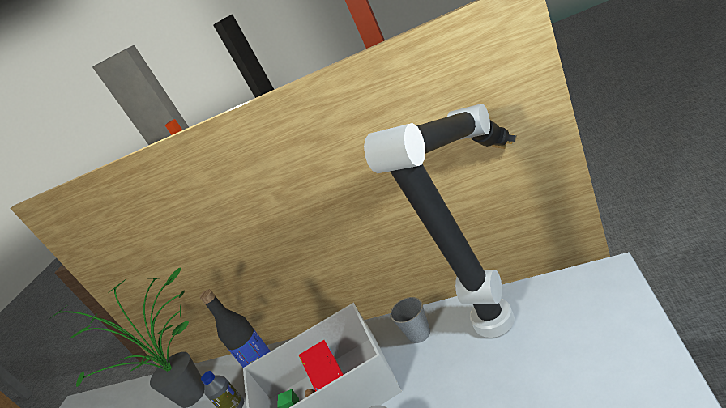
lens-to-bottle @ (221, 391) distance ... 116.0cm
Euclidean distance the cup @ (414, 326) to the bottle @ (221, 391) ... 49.3cm
the cup @ (414, 326) camera distance ... 109.0cm
spatial distance pixel (392, 387) to the block @ (287, 399) ... 25.7cm
camera range to the block @ (287, 399) ... 110.2cm
